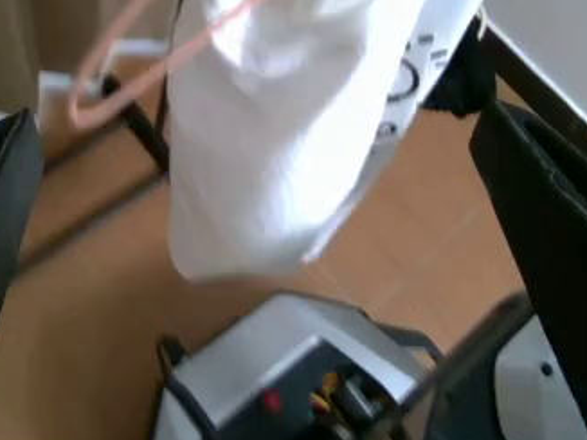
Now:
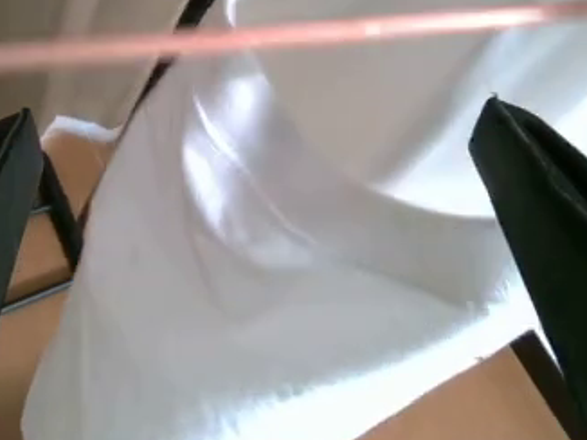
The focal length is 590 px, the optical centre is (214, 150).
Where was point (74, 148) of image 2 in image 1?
[135, 68]
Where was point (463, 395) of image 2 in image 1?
hidden
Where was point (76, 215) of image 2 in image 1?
[151, 124]
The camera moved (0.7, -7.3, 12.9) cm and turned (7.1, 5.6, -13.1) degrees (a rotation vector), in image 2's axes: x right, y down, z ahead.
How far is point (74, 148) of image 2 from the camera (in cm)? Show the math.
Same point in image 1: (135, 68)
Lens distortion: small
Without the rotation = (135, 68) rotated by (-7.1, -5.6, 13.1) degrees = (90, 118)
Parallax in y = 118 - 148 = -30 px
Pixels from centre = 118 - 150 = -32 px
Depth = (focal length × move down - pixels from centre × move ahead) / parallax = (590 × (-7.3) - (-32) × 12.9) / (-30) = (-4307 - (-412.8)) / (-30) = -3894.2 / (-30) = 129.8 cm
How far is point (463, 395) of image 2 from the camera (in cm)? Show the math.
Same point in image 1: hidden, so can't triangulate
Depth ≈ 139.4 cm
